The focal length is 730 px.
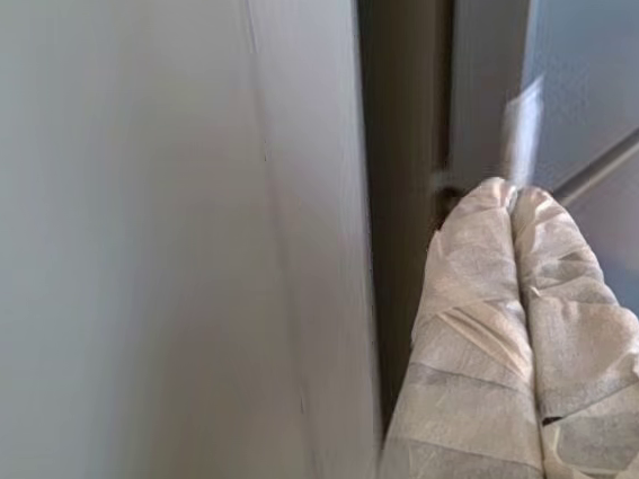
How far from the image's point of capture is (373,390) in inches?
21.40

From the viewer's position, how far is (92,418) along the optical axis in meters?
0.359

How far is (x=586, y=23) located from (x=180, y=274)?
0.251 metres

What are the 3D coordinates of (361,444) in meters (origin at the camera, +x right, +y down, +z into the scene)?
(0.033, 0.158, 0.565)

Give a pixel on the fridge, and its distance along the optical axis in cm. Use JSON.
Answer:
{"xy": [627, 28], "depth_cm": 42.0}

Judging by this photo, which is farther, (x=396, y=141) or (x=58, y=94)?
(x=396, y=141)

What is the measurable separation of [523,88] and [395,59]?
7.9 cm

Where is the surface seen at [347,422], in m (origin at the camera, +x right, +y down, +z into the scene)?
(0.022, 0.133, 0.535)

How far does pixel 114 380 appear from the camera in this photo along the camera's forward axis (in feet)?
1.176

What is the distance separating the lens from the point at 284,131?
0.366m

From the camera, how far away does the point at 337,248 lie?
0.436 m

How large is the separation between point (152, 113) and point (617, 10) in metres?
0.266

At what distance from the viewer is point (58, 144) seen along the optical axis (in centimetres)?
28.9

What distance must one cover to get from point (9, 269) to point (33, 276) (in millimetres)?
11

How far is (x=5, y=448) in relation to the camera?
33.2cm

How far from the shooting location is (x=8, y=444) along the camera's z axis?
332 mm
